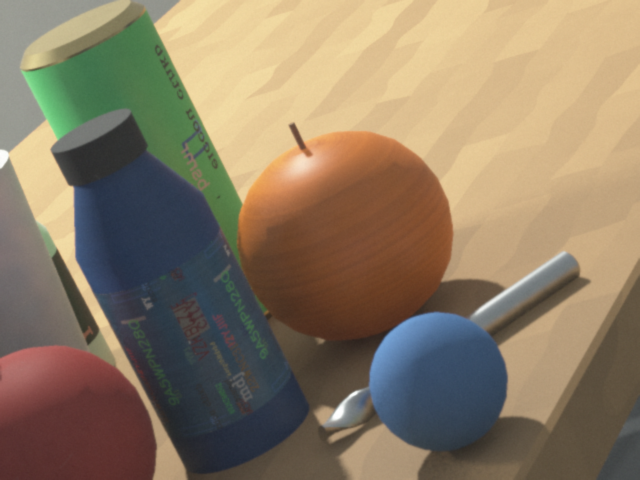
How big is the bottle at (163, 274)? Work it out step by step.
True size ≈ 12.7 cm
Edge pixels: (87, 122), (255, 457)
Size in the image = √((255 − 87)² + (457 − 122)²) = 375 px
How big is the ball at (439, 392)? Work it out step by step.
True size ≈ 4.2 cm
Edge pixels: (439, 313), (439, 450)
Size in the image = 450 − 313 = 137 px
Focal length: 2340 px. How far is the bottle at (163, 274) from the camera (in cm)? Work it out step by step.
Depth = focal length × true size / size in the image = 2340 × 12.7 / 375 = 79.2 cm
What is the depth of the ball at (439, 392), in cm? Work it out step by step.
Depth = focal length × true size / size in the image = 2340 × 4.2 / 137 = 71.7 cm
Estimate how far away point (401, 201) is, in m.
0.82
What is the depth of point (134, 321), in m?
0.78
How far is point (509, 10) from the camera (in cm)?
118.4
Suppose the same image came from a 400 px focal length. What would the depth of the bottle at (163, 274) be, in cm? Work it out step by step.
Depth = focal length × true size / size in the image = 400 × 12.7 / 375 = 13.5 cm
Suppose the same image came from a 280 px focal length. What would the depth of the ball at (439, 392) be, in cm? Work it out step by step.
Depth = focal length × true size / size in the image = 280 × 4.2 / 137 = 8.6 cm
